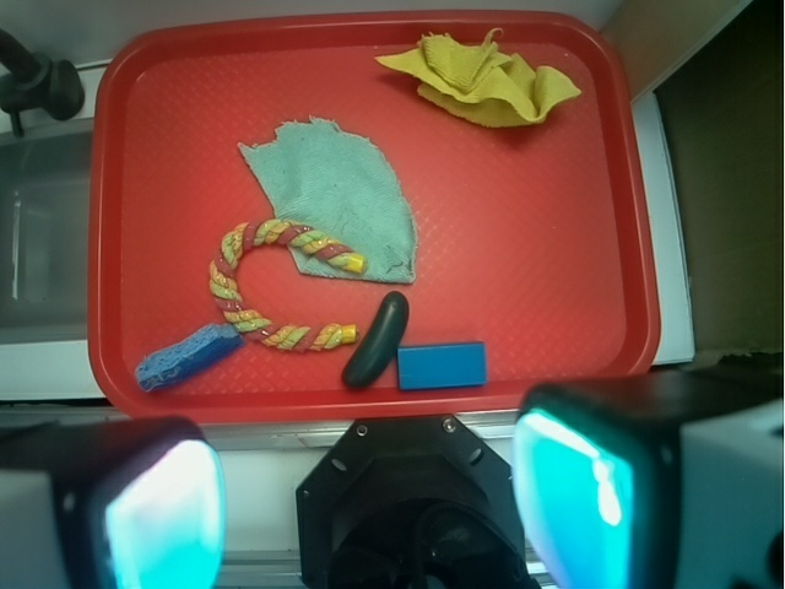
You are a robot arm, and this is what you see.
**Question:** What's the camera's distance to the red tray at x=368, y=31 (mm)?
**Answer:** 311 mm

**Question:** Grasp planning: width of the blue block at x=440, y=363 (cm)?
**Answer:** 3.0 cm

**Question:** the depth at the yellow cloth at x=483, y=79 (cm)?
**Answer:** 28.2 cm

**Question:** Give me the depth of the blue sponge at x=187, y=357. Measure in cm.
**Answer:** 27.7 cm

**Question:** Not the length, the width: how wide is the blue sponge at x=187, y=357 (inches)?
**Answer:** 1.0 in

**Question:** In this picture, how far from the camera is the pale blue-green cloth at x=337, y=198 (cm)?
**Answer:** 30.2 cm

